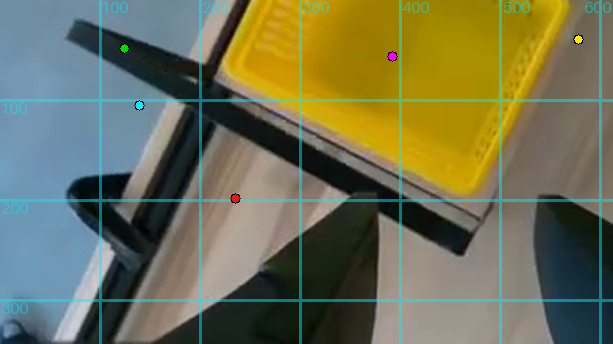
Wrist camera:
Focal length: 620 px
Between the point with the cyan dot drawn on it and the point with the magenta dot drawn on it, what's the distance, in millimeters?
1207 millimeters
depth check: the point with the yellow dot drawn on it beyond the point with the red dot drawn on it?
no
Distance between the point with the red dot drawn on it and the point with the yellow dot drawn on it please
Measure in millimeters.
268 millimeters
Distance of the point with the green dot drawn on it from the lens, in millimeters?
311 millimeters
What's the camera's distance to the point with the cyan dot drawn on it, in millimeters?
1518 millimeters
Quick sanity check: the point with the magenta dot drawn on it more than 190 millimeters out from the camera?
yes
